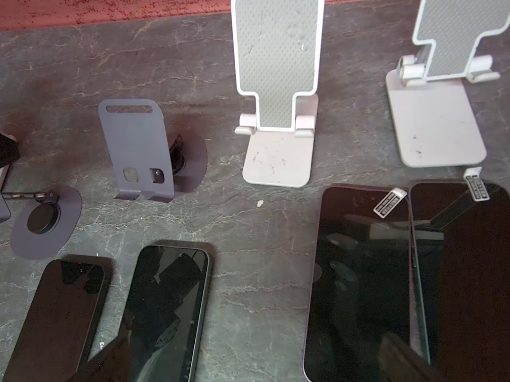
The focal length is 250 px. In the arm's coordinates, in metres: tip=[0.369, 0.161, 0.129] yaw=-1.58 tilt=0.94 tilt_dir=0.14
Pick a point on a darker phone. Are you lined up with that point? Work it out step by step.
Darker phone: pixel (359, 288)
Where the gripper would land if lowered straight down: (282, 349)
Error right in the picture ≈ 0.061 m
Error up in the picture ≈ 0.039 m
Picture right, in the arm's axes = (cos(yaw), sin(yaw)) = (cos(-1.58), sin(-1.58)) = (-0.009, -1.000)
Picture up, in the arm's axes = (-sin(yaw), cos(yaw)) = (1.000, -0.009)
Move = error right × picture right + error up × picture up = 0.061 × (-0.009, -1.000) + 0.039 × (1.000, -0.009) = (0.038, -0.061) m
New position = tip + move = (0.369, 0.161) + (0.038, -0.061) = (0.407, 0.100) m
Distance to move = √(0.038² + (-0.061)²) = 0.072 m
Lined up (within 0.02 m)? 0.072 ≥ 0.02, so no
